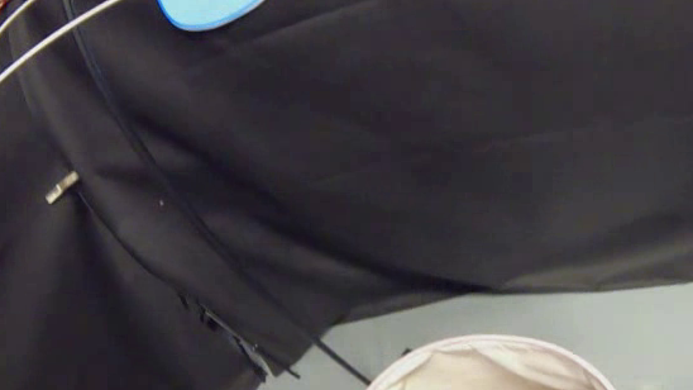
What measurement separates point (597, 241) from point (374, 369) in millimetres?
814

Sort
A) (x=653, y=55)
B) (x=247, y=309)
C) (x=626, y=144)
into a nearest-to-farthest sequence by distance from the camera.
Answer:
(x=653, y=55)
(x=626, y=144)
(x=247, y=309)

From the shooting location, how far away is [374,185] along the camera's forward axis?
828 millimetres

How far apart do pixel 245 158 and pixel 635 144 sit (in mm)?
787

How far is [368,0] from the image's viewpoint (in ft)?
1.869

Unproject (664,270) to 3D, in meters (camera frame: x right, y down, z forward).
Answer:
(0.862, 0.230, 0.839)

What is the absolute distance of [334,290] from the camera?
1124 mm

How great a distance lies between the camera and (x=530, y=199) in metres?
0.771

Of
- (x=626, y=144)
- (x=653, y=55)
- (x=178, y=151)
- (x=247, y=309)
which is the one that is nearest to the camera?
(x=653, y=55)

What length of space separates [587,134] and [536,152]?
4.13 inches

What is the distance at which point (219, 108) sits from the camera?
77.2 centimetres

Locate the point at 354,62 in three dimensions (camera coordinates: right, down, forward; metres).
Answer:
(0.000, -0.247, 0.646)

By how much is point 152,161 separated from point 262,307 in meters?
0.572

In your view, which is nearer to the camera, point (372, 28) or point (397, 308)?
point (372, 28)

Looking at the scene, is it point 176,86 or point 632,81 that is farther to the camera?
point 176,86

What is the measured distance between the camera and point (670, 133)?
0.585 metres

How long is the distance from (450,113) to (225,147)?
0.461 m

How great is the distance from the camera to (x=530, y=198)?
76.8cm

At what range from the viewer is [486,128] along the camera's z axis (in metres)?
0.678

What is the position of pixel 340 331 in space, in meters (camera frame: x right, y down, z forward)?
(-0.043, 0.520, 1.330)

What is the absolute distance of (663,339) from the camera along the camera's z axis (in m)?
0.757

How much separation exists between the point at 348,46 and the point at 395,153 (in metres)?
0.250

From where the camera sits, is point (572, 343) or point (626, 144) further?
point (572, 343)
